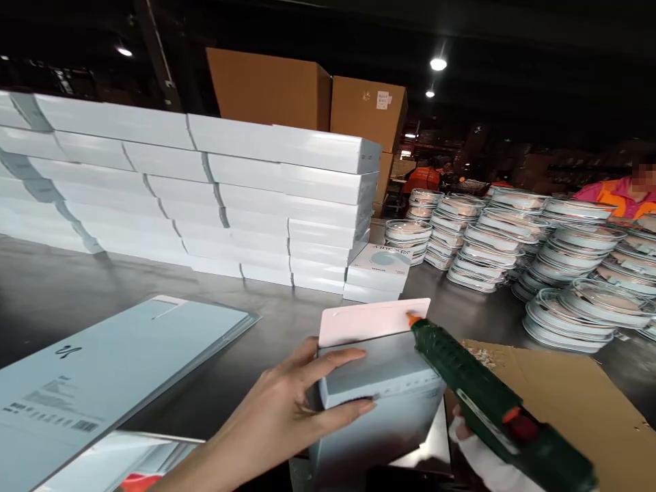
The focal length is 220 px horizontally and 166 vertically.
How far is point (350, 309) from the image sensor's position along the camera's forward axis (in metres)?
0.24

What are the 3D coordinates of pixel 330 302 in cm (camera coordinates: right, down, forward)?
(1.0, 20.1, 61.0)

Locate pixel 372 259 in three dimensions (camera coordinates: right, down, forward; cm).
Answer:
(11.1, 4.4, 53.6)

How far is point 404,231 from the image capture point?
661 millimetres

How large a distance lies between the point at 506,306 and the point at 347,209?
646 millimetres

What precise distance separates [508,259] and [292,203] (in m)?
0.56

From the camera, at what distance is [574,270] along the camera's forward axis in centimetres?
38.9

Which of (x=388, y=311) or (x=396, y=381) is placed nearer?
(x=396, y=381)

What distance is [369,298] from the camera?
53.6 cm

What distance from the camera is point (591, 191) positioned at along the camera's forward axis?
0.81 meters

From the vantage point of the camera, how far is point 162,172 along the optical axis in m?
0.52

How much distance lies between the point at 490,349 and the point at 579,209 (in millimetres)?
558

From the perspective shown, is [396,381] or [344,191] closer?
[396,381]

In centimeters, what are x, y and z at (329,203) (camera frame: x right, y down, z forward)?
(0.6, -10.5, 41.8)

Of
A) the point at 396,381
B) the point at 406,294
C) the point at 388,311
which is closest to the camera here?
the point at 396,381

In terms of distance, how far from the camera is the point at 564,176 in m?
3.52

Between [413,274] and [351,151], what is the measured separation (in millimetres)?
646

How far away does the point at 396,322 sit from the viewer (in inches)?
9.87

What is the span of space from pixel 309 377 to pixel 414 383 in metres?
0.10

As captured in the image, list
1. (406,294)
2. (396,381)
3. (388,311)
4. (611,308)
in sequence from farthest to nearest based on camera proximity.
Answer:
(406,294), (611,308), (388,311), (396,381)

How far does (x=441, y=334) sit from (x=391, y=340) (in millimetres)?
68

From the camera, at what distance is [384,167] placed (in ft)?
5.67

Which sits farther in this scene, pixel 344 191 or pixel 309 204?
pixel 309 204
